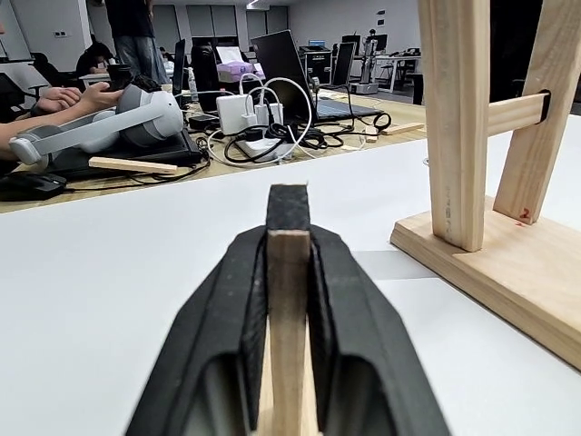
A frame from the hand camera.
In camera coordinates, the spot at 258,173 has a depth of 18 inches.
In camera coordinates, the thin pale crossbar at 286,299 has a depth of 3 inches.
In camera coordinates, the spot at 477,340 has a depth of 7 inches.
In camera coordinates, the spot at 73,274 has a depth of 10 inches.
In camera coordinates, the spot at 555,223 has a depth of 10 inches.
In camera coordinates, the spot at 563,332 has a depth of 7 inches.
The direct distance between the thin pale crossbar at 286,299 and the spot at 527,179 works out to 11 inches.
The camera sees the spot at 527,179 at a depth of 10 inches.
